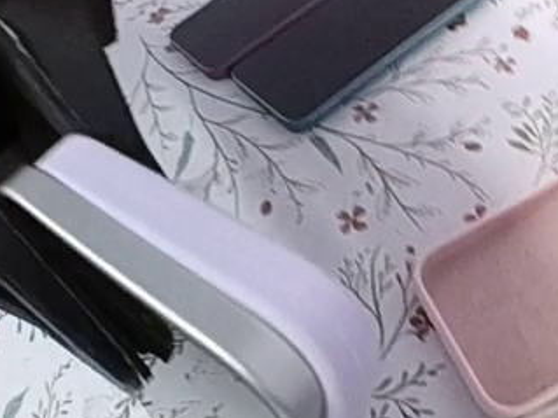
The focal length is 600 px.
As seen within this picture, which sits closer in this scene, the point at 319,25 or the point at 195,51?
the point at 319,25

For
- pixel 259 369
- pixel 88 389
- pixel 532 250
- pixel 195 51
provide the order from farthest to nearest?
pixel 195 51, pixel 88 389, pixel 532 250, pixel 259 369

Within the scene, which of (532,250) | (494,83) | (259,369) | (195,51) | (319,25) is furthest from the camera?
(195,51)

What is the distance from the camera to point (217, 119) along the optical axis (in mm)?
320

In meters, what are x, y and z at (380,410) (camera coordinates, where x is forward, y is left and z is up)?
(0.205, -0.037, -0.072)

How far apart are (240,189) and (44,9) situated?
0.18 metres

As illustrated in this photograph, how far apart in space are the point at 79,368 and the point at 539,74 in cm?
26.0

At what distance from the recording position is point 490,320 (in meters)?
0.21

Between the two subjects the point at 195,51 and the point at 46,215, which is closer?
the point at 46,215

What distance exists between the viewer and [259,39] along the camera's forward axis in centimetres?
33.7

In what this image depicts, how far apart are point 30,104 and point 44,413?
0.18 meters

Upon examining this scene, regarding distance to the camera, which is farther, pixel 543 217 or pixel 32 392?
pixel 32 392

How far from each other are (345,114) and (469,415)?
0.520 feet

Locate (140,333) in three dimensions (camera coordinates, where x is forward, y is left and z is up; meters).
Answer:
(0.101, 0.024, -0.022)

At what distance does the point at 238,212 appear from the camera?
0.28 meters

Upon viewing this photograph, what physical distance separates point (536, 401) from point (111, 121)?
6.51 inches

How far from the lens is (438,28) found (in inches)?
12.10

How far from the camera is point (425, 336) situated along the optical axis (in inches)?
8.50

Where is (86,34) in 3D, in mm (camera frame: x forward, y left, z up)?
(113, 39, 36)

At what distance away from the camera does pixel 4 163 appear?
14.4 cm

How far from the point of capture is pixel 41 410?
249 millimetres

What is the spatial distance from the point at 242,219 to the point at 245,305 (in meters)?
0.20

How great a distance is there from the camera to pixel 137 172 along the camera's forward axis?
90mm
